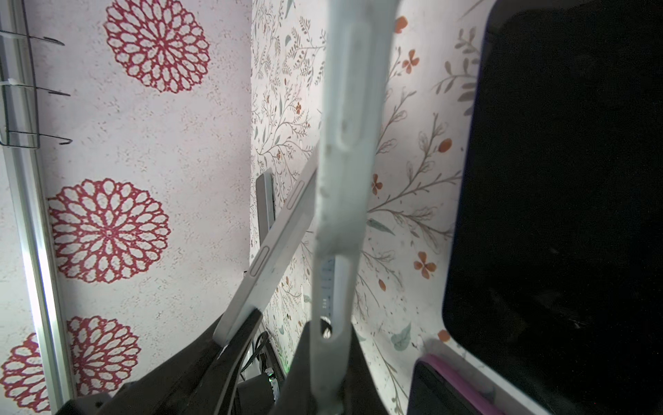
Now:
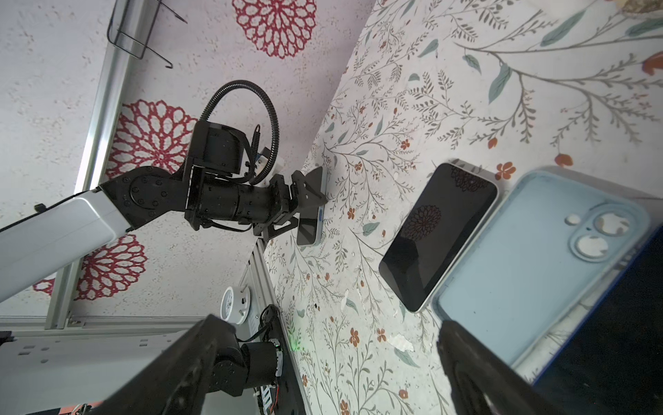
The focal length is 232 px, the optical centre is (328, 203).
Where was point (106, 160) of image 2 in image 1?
[53, 259]
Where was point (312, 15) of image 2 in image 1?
[201, 37]
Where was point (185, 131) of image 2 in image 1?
[123, 198]
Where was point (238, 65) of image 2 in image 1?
[147, 114]
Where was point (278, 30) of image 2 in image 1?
[173, 65]
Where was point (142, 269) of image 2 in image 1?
[137, 349]
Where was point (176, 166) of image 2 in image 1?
[128, 235]
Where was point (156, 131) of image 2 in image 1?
[93, 210]
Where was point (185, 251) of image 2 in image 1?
[174, 315]
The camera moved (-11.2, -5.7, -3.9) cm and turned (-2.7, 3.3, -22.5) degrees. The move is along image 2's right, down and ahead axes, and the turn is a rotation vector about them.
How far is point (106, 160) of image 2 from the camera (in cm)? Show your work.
In image 1: (53, 259)
Lens distortion: small
Corrected for the turn = (53, 259) rotated by (2.7, -3.3, 22.5) degrees = (20, 132)
Disparity in x = 20 - 106 = -86 px
Pixels from centre = 20 - 328 = -308 px
Depth = (focal length × move right - pixels from centre × move ahead) / disparity = (232 × (-11.2) - (-308) × (-3.9)) / (-86) = (-2598.4 - 1201.2) / (-86) = -3799.6 / (-86) = 44.2 cm
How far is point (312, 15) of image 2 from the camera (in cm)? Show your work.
In image 1: (201, 37)
Lens distortion: small, but non-square pixels can throw off triangulation
Estimated depth ≈ 50.7 cm
